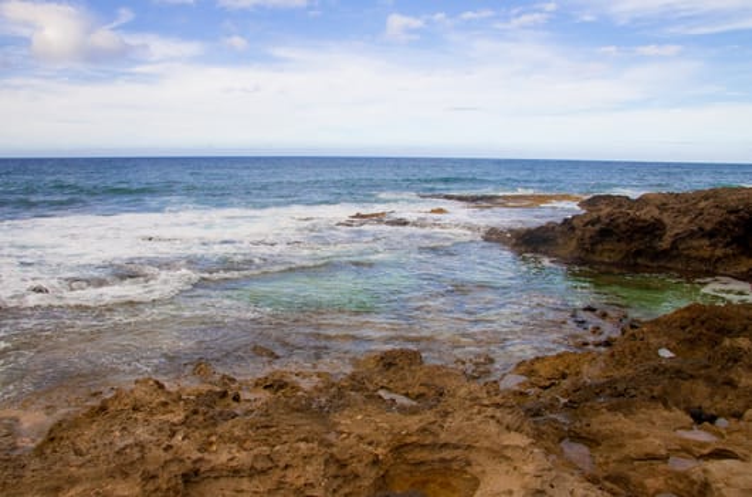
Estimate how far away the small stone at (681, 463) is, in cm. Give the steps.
Endpoints: (667, 461), (698, 464)
Real size ≈ 24.0 cm
Size in pixels = √((698 - 667)² + (464 - 461)²) = 31 px
Focal length ≈ 590 px
Depth = focal length · real size / size in pixels = 590 · 24.0 / 31 = 456.8 cm
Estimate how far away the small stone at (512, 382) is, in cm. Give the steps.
Endpoints: (498, 381), (525, 381)
Real size ≈ 31.6 cm
Size in pixels = 525 - 498 = 27 px
Depth = focal length · real size / size in pixels = 590 · 31.6 / 27 = 690.5 cm
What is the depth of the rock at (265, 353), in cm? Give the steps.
Endpoints: (251, 348), (279, 356)
Real size ≈ 40.0 cm
Size in pixels = √((279 - 251)² + (356 - 348)²) = 29 px
Depth = focal length · real size / size in pixels = 590 · 40.0 / 29 = 813.8 cm
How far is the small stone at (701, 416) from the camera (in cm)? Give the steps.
Endpoints: (688, 410), (714, 422)
Real size ≈ 25.7 cm
Size in pixels = √((714 - 688)² + (422 - 410)²) = 29 px
Depth = focal length · real size / size in pixels = 590 · 25.7 / 29 = 522.9 cm
